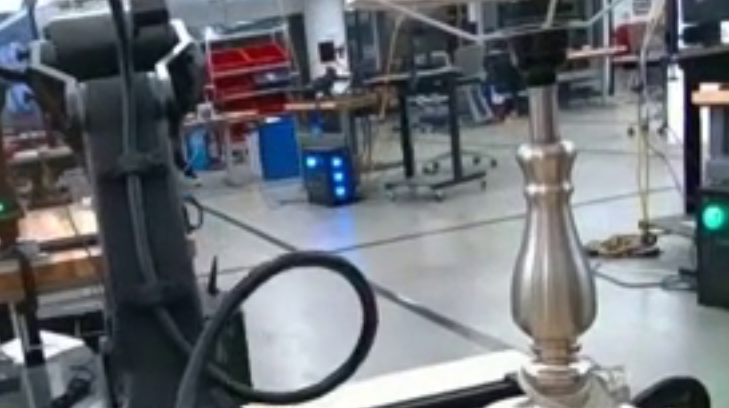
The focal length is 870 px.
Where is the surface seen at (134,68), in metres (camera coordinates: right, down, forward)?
(-0.117, -0.069, 0.436)

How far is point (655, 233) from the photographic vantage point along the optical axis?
4.61 metres

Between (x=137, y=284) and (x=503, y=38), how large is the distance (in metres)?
0.38

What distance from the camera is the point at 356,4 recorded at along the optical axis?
2.136ft

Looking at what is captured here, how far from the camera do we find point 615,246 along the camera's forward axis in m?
4.58

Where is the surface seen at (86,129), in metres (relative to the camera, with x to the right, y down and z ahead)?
(-0.126, -0.035, 0.383)

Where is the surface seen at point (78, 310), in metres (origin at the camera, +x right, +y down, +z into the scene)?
(-1.134, 0.418, 3.304)

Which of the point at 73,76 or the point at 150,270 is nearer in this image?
the point at 150,270

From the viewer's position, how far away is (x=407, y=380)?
0.87 metres

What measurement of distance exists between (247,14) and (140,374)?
19.058 ft

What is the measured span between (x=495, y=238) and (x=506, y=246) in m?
0.17

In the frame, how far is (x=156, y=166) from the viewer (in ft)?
1.27

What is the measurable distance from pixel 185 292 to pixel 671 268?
4.23 meters

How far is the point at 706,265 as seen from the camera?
379.8 centimetres

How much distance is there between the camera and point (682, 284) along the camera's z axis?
4.15 m

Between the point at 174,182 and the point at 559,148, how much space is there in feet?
1.15

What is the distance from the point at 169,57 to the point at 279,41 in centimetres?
576.4

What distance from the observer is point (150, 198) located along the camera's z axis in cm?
38.2

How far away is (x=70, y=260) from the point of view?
1.82 meters
